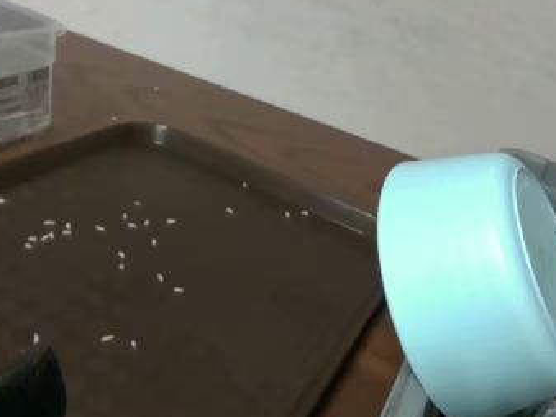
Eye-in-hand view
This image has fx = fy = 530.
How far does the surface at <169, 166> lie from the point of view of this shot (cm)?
I'd estimate 49.4 centimetres.
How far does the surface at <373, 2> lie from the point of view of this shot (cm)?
I'd estimate 56.9 centimetres.
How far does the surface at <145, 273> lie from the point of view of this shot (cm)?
I'd estimate 36.7 centimetres.
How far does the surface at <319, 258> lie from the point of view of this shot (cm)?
I'd estimate 41.3 centimetres.
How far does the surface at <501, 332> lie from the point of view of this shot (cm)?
I'd estimate 17.6 centimetres.
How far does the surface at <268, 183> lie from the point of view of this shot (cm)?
I'd estimate 49.1 centimetres.
